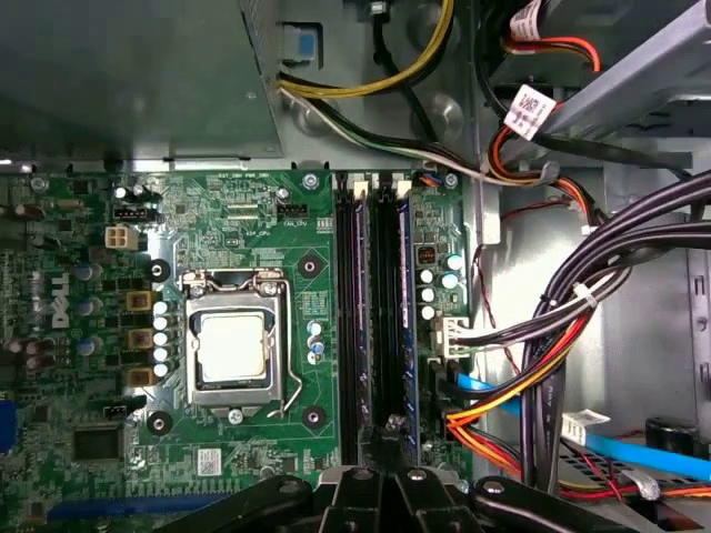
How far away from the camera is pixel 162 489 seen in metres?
0.213

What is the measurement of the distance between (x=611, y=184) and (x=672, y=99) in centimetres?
5.4

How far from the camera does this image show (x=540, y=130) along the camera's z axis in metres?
0.166

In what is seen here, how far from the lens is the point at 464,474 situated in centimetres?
21.9

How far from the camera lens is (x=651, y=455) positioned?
193mm

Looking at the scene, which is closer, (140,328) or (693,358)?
(140,328)

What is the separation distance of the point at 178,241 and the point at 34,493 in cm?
13.8

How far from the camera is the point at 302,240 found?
223mm

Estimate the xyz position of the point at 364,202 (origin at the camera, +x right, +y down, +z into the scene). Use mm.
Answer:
(5, -33, 210)

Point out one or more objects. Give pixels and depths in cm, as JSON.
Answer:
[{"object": "green motherboard", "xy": [101, 334], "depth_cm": 21.4}, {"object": "processor socket", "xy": [234, 350], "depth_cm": 21.3}]

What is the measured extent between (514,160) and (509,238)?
0.182ft

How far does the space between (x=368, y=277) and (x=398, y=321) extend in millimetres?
26

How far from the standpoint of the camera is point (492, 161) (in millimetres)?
209

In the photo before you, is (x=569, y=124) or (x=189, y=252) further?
(x=189, y=252)

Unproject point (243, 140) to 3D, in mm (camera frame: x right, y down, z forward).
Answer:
(-52, -62, 206)

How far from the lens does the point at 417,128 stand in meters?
0.240

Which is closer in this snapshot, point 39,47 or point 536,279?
point 39,47

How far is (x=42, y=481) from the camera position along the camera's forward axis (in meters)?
0.209
